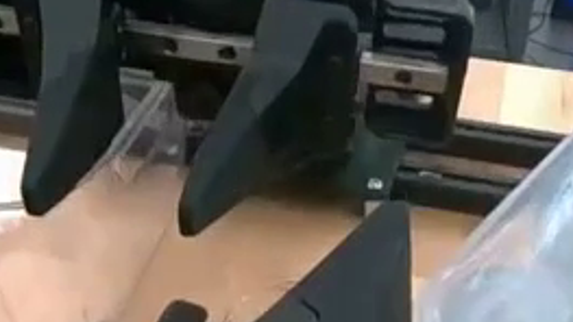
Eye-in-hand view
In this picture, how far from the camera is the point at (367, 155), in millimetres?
It's 485 millimetres away.
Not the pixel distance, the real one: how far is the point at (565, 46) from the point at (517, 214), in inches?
The distance is about 88.0 inches.
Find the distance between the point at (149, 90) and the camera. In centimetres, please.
The camera is 28.3 centimetres from the point at (149, 90).
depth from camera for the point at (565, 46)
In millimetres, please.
It's about 2122 millimetres away.
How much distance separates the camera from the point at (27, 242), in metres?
Its depth is about 0.470 metres.
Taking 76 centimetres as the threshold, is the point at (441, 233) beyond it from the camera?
No
